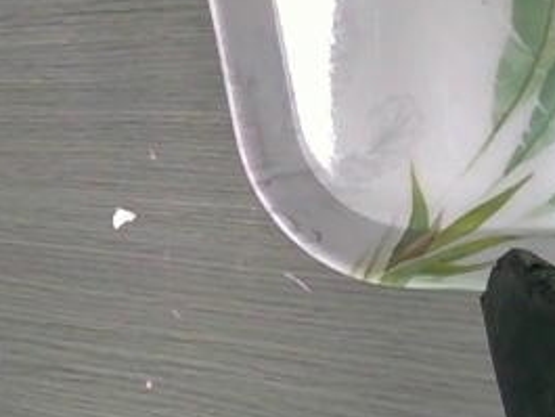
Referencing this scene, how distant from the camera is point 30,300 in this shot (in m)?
0.337

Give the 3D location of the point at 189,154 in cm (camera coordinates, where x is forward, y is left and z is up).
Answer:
(28.7, 2.8, 1.8)

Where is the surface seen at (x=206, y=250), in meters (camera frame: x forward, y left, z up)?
(0.296, 0.024, -0.013)

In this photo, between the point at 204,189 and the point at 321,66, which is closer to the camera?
the point at 321,66

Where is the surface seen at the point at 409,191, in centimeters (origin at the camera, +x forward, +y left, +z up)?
(25.7, -3.7, 0.5)

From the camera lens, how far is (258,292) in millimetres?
294

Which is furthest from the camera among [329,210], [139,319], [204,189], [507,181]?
[139,319]

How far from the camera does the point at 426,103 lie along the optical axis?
24.6 centimetres

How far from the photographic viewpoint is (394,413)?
0.943ft

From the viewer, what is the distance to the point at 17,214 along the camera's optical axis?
325mm

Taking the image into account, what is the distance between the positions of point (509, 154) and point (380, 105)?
37 millimetres

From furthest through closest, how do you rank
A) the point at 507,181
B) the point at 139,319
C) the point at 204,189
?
the point at 139,319, the point at 204,189, the point at 507,181

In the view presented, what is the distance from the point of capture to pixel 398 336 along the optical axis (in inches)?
10.94

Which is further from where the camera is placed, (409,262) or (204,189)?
(204,189)

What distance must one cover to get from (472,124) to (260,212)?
7.4cm

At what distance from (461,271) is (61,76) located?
145mm

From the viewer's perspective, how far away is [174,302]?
308mm

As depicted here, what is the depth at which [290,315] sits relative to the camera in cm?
29.1

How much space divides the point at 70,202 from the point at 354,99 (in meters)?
0.115

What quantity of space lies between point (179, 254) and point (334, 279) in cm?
5.4

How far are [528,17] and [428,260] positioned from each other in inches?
2.75

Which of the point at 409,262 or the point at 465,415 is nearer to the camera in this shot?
the point at 409,262

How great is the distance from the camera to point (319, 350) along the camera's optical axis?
29.1cm
